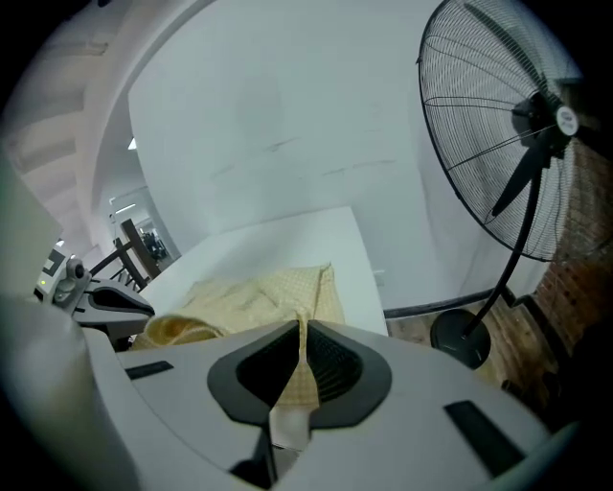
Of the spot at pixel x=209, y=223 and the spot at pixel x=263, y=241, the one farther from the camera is the spot at pixel x=209, y=223.
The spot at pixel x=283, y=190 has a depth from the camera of 54.7cm.
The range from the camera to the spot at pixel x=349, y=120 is 37.6cm.
